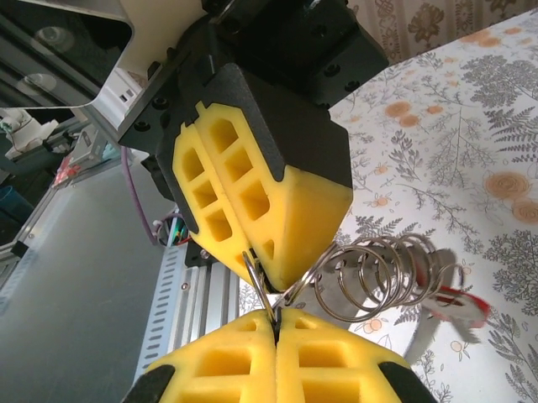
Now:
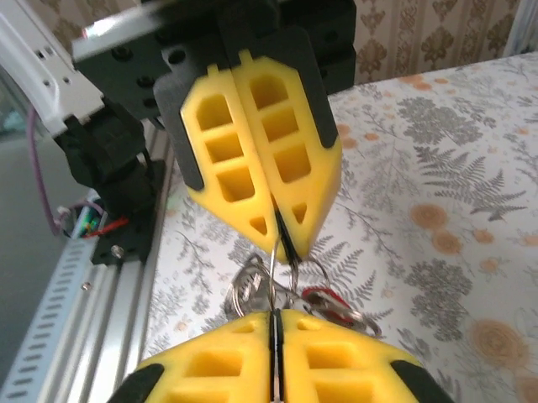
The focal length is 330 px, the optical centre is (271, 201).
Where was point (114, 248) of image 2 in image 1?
[203, 251]
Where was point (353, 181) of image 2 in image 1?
[418, 160]
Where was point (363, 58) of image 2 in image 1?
[418, 26]
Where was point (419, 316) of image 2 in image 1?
[502, 291]
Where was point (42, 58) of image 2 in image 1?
[125, 100]
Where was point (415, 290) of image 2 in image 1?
[497, 265]
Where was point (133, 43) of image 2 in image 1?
moved
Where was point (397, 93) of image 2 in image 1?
[459, 56]
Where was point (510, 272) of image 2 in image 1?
out of view
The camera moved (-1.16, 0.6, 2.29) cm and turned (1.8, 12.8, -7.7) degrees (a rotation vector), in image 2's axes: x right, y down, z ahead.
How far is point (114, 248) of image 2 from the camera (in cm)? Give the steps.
In image 1: (203, 251)
Lens distortion: small
Without the rotation = (203, 251) rotated by (-1.8, -12.8, 7.7) degrees = (113, 250)
Disparity in y = 250 - 248 = 2 px, too small to triangulate
Depth ≈ 39.4 cm
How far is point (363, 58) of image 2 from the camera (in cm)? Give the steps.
In image 1: (418, 26)
Lens distortion: small
Without the rotation = (418, 26) rotated by (-1.8, -12.8, 7.7) degrees = (354, 66)
Disparity in x = 354 - 363 = -9 px, too small to triangulate
Depth ≈ 68.4 cm
